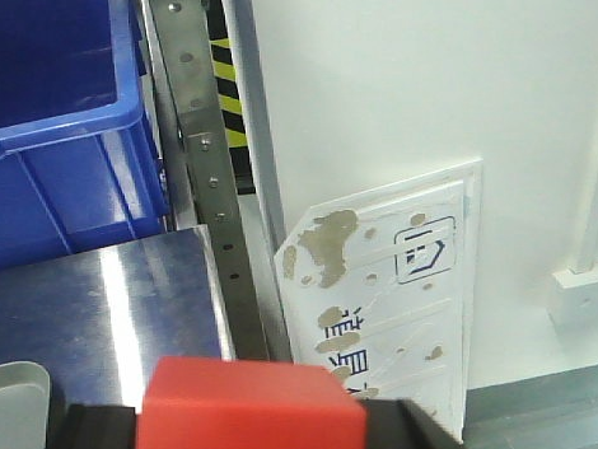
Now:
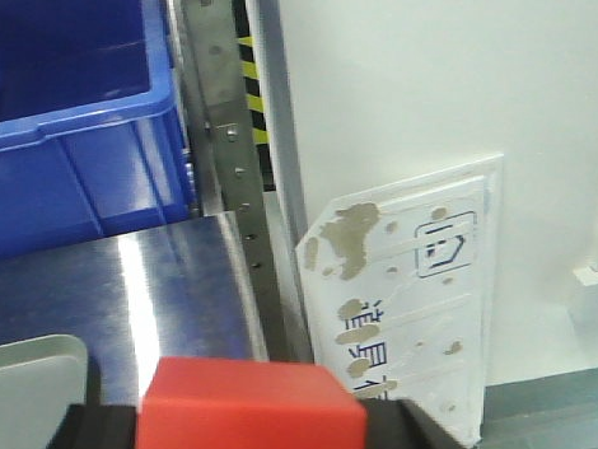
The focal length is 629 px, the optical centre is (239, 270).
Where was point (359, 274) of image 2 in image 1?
[338, 281]
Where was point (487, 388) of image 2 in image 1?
[469, 392]
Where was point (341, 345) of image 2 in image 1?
[321, 353]
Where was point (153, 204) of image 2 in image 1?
[122, 218]
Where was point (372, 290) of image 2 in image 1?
[351, 298]
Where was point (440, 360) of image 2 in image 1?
[421, 366]
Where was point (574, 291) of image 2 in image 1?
[554, 294]
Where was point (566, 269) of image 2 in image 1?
[546, 271]
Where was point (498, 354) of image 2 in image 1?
[479, 357]
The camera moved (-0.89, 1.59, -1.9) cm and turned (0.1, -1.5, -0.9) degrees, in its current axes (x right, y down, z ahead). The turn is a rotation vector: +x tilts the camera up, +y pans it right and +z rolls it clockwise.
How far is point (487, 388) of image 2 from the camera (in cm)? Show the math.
Match in image 1: (469, 392)
Lens distortion: small
With the camera's turn undone = (469, 392) rotated by (-0.1, 1.5, 0.9) degrees = (486, 398)
Shift in y = 398 − 388 = 10 px
Pixels from centre = 398 − 270 = 128 px
Depth = (focal length × move down − pixels from centre × move ahead) ÷ shift = (629 × 1.59 − 128 × (-1.9)) ÷ 10 = (1000.11 − (-243.2)) ÷ 10 = 1243.31 ÷ 10 = 124.3 cm
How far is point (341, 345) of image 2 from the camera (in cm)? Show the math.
Match in image 1: (321, 353)
Lens distortion: small
With the camera's turn undone = (321, 353) rotated by (-0.1, 1.5, 0.9) degrees = (336, 356)
Shift in y = 356 − 345 = 11 px
Pixels from centre = 356 − 270 = 86 px
Depth = (focal length × move down − pixels from centre × move ahead) ÷ shift = (629 × 1.59 − 86 × (-1.9)) ÷ 11 = (1000.11 − (-163.4)) ÷ 11 = 1163.51 ÷ 11 = 105.8 cm
